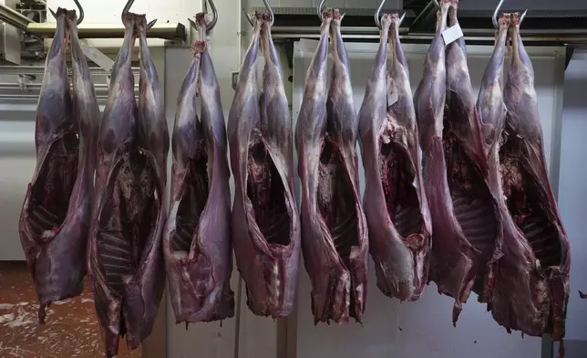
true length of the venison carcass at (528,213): 1.2 meters.
